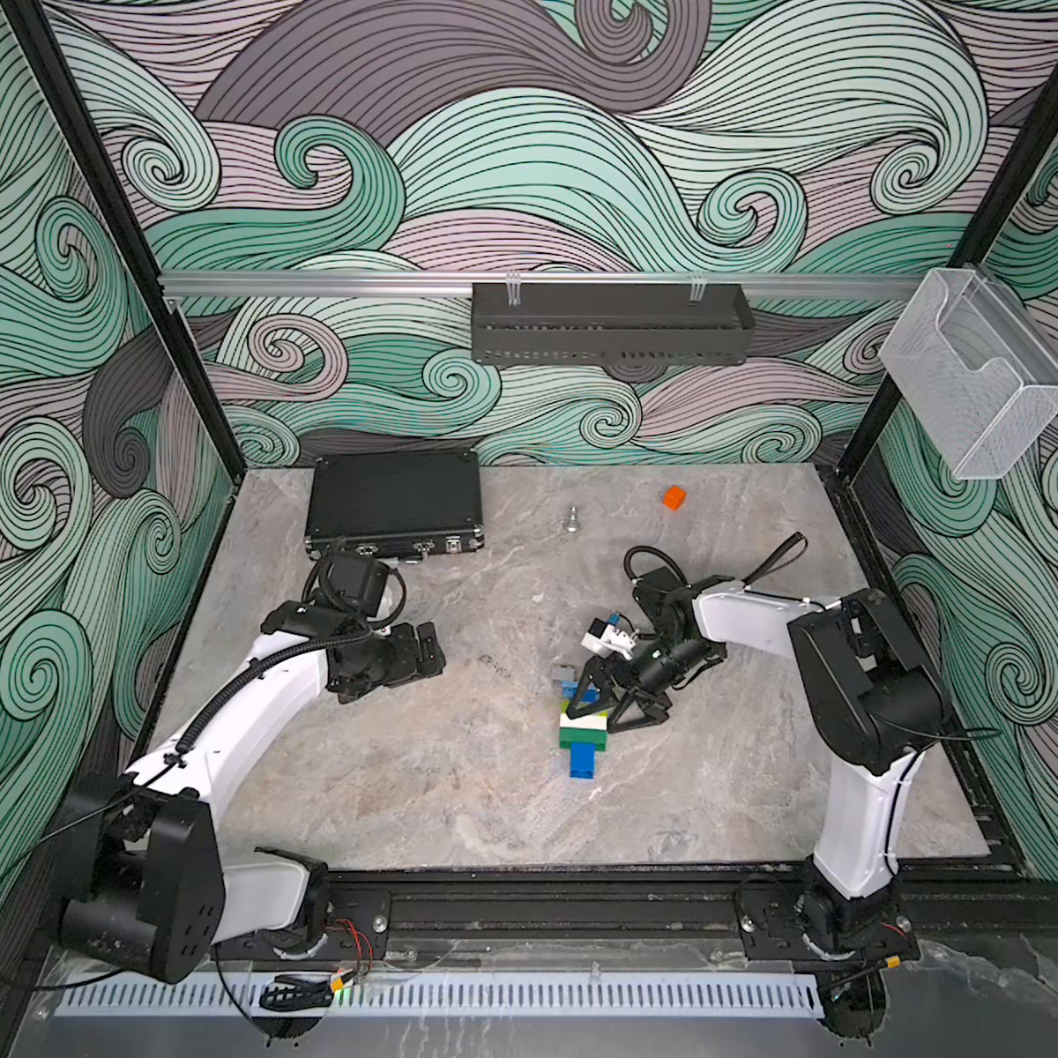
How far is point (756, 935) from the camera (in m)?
0.74
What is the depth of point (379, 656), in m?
0.72
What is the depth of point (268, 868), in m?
0.60
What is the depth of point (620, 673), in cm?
82.1
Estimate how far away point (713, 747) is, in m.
0.89
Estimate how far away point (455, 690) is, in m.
0.95
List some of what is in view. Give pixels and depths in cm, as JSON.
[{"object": "white slotted cable duct", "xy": [763, 994], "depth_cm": 71.1}]
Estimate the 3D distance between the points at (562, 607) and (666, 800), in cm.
32.6
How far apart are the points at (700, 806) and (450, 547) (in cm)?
53.9
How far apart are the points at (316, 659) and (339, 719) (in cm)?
39.4
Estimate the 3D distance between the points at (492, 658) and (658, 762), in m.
0.28
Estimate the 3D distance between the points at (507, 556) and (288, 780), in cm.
47.8
